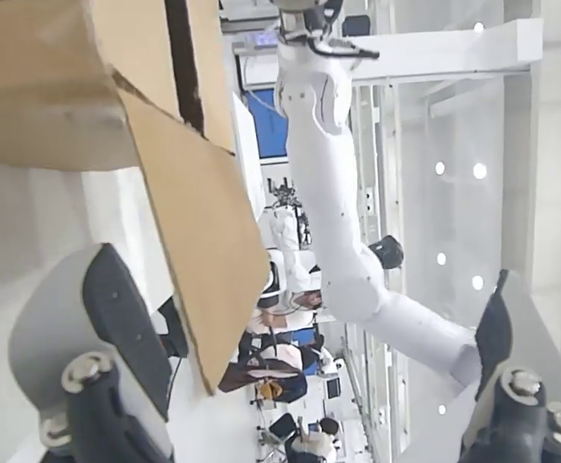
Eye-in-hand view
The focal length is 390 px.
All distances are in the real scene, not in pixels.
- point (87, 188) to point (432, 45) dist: 4.45 metres
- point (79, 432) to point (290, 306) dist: 2.30 metres
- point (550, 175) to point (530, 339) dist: 4.89 metres
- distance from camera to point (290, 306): 2.32 metres
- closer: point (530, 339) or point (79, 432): point (79, 432)
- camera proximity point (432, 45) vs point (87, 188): point (87, 188)
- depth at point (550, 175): 3.98 metres
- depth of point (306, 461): 4.65 metres
